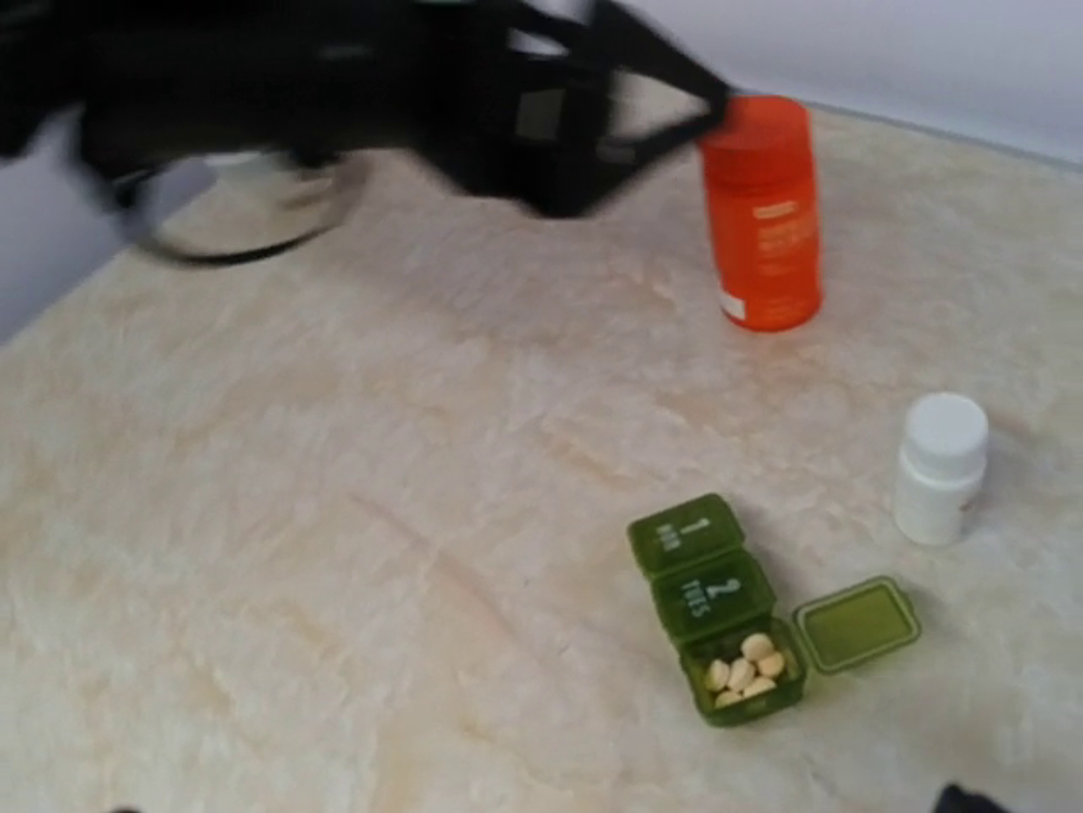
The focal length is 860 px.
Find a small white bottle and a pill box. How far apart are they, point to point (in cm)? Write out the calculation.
Small white bottle: pixel (945, 444), depth ≈ 28.4 cm
Pill box: pixel (713, 593), depth ≈ 30.7 cm
Offset in the image plane ≈ 9.6 cm
Depth offset = 30.7 - 28.4 = 2.3 cm
Distance = sqrt(offset in the image plane^2 + depth offset^2) = sqrt(9.6^2 + 2.3^2) = 9.9 cm
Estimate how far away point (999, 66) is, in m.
0.488
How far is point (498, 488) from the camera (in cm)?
40.2
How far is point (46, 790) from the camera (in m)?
0.345
